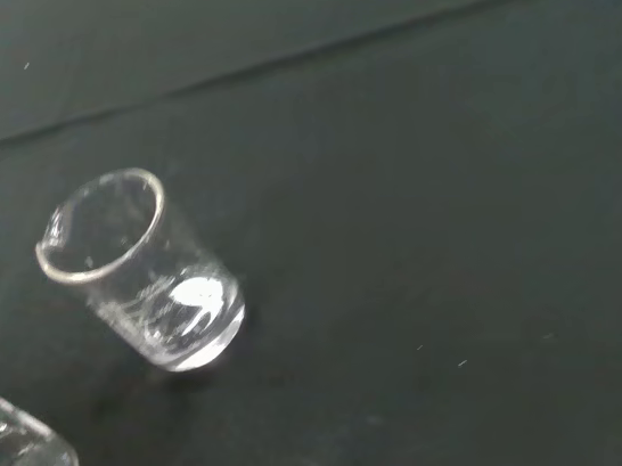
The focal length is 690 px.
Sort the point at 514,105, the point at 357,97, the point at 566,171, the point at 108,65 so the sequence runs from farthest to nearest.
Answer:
1. the point at 108,65
2. the point at 357,97
3. the point at 514,105
4. the point at 566,171

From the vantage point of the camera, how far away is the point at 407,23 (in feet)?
1.679

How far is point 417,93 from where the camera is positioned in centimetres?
46.0

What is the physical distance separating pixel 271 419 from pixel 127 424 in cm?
8.5

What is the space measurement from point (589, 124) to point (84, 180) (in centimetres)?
35.8

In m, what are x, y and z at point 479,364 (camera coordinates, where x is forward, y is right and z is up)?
(0.327, 0.078, -0.061)

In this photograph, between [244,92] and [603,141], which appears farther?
[244,92]

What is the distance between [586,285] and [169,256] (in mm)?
199

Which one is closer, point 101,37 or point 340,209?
point 340,209

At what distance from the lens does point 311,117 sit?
483 mm

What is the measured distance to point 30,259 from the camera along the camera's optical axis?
497 millimetres

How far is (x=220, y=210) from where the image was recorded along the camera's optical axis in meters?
0.457

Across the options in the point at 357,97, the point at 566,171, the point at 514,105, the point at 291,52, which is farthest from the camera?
the point at 291,52

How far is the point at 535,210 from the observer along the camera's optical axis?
0.370 metres

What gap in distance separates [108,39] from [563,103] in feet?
1.435

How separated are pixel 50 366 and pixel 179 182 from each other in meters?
0.149

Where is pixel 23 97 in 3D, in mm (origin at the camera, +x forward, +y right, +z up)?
(651, -268, 127)

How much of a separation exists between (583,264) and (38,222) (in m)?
0.382

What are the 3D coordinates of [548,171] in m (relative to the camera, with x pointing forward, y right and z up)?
(0.383, 0.130, 0.034)

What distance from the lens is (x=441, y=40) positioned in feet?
1.594

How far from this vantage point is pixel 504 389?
12.39 inches

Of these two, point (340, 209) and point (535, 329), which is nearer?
point (535, 329)

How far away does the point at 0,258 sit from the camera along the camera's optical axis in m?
0.510
